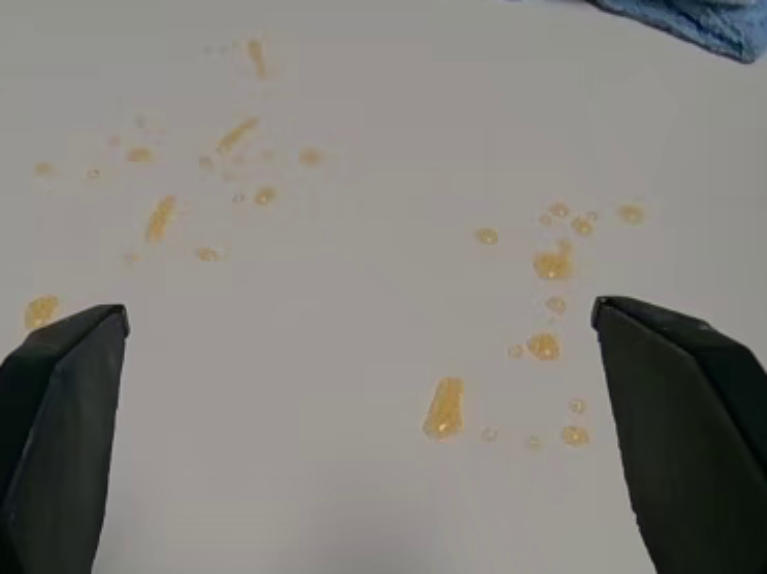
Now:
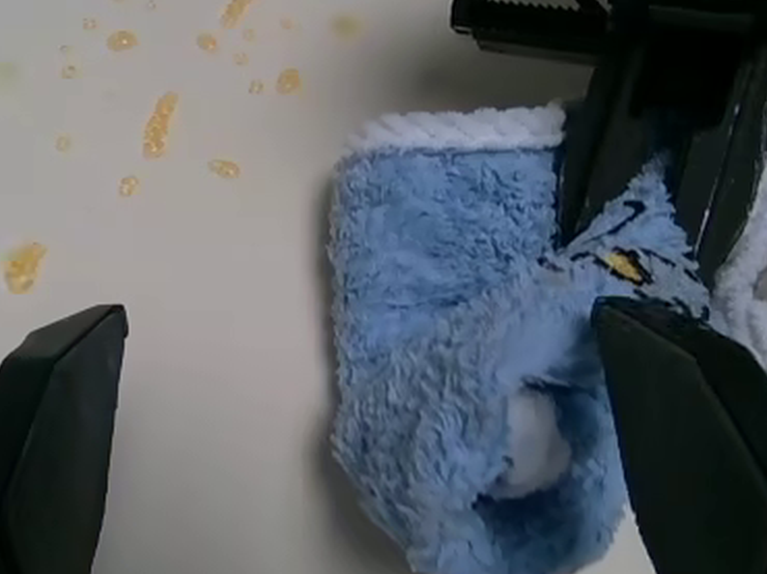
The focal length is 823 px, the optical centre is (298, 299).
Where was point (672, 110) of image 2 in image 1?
moved
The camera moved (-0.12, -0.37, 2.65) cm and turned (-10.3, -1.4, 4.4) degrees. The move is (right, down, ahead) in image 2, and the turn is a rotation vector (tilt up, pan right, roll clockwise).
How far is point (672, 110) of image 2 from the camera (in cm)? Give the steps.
In image 1: it moved, so can't triangulate
Depth ≈ 19.1 cm
